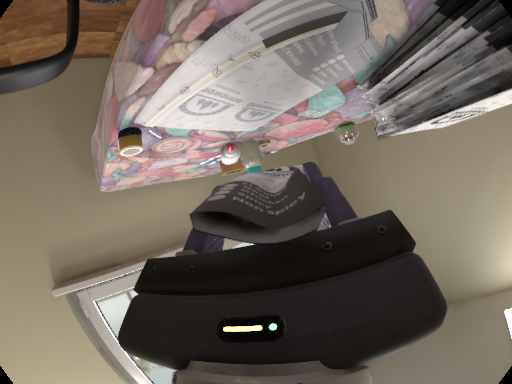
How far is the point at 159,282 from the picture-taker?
6.2 cm

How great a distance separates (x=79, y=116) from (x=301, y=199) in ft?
3.087

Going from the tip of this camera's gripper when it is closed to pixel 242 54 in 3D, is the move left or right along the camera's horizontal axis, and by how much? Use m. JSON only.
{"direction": "left", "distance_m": 0.019}

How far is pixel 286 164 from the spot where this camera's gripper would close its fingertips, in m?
1.358

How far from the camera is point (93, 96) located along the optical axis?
539 millimetres

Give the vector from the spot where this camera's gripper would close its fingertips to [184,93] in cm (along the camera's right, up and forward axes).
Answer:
(-7.9, 9.2, 0.7)

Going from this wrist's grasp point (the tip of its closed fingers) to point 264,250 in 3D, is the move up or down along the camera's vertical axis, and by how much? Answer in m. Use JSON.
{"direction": "down", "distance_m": 0.027}

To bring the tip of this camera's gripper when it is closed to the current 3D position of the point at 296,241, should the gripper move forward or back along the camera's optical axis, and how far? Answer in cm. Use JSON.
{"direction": "back", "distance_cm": 9.0}

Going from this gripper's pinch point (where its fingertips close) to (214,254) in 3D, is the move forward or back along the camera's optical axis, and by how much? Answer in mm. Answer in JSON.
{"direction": "back", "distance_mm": 84}

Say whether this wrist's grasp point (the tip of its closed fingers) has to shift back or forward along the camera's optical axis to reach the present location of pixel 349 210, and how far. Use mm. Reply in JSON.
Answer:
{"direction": "back", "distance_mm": 69}

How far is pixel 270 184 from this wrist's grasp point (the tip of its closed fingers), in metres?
0.021

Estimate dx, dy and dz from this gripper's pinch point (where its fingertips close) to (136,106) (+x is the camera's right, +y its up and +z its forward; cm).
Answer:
(-13.3, 8.3, 0.1)

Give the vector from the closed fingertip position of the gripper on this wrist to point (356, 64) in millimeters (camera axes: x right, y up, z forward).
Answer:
(109, 141, 6)

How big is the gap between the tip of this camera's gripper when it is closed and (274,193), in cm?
1.5

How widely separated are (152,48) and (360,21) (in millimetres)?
165

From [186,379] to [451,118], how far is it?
256 mm

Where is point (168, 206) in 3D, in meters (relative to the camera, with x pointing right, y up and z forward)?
(-0.393, -0.065, 0.773)

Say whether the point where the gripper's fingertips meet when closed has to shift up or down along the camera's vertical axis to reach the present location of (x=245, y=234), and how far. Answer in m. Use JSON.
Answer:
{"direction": "down", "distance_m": 0.022}

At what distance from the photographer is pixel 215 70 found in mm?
138

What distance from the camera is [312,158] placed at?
6.014ft
